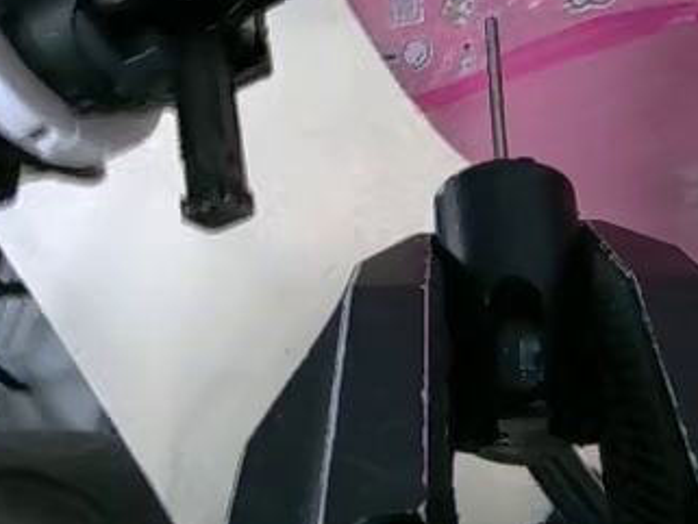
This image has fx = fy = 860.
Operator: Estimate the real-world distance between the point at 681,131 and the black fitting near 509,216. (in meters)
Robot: approximately 0.074 m
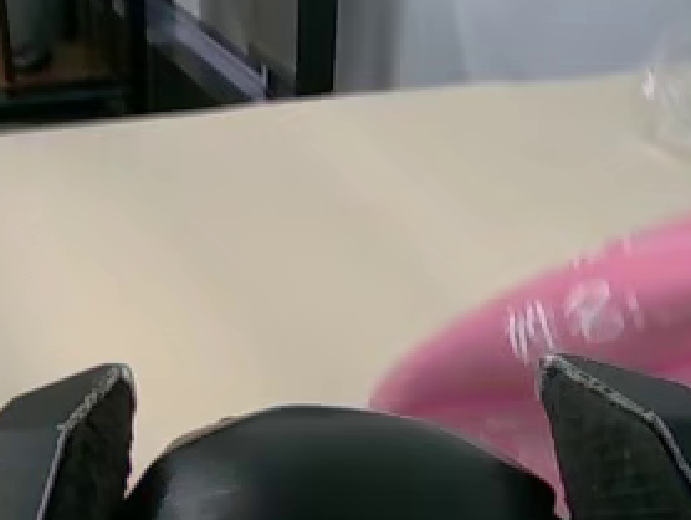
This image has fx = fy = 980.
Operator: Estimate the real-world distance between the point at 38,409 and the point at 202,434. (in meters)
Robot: approximately 0.017 m
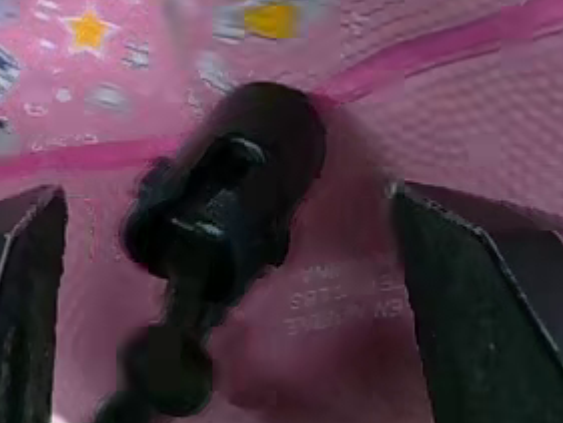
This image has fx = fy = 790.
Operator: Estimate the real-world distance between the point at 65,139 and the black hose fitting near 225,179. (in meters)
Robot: approximately 0.049 m
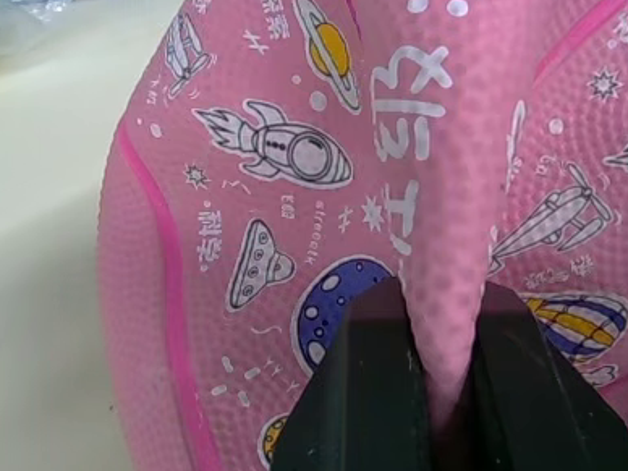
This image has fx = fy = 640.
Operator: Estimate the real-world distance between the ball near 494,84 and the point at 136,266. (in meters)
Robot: approximately 0.092 m
